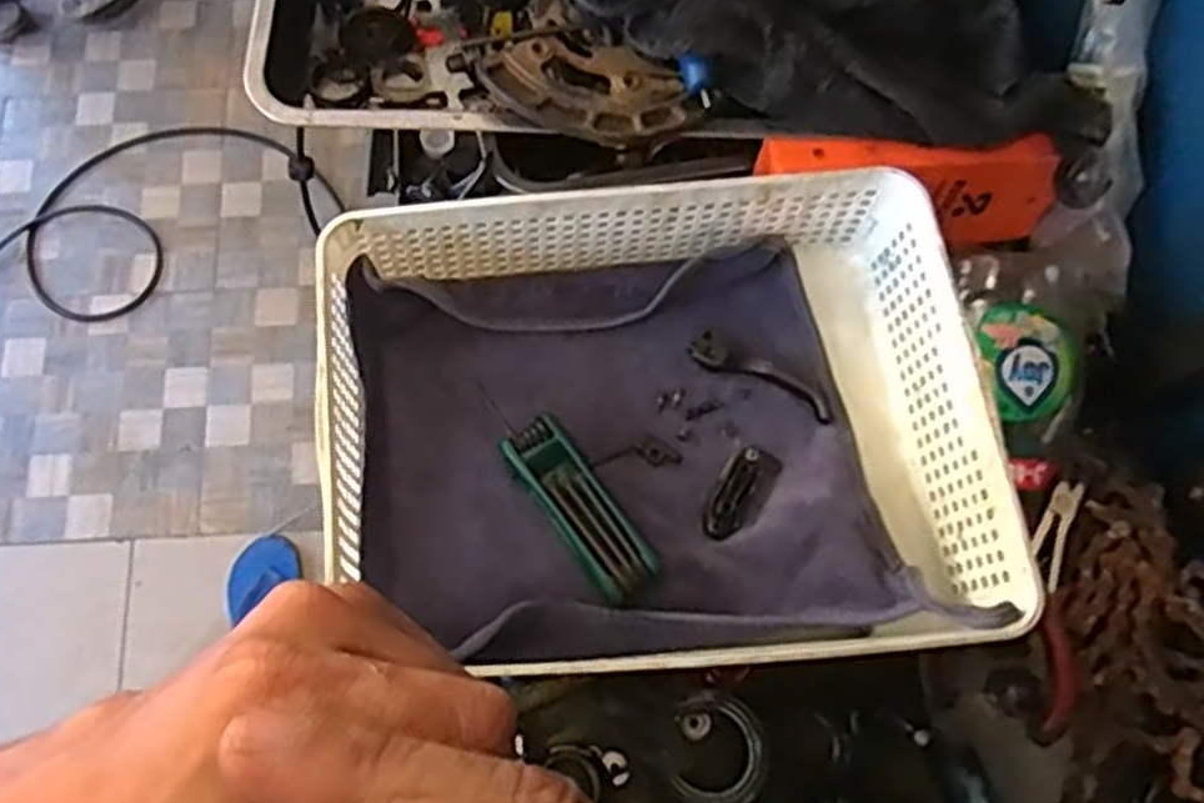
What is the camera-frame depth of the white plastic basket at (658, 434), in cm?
52.3
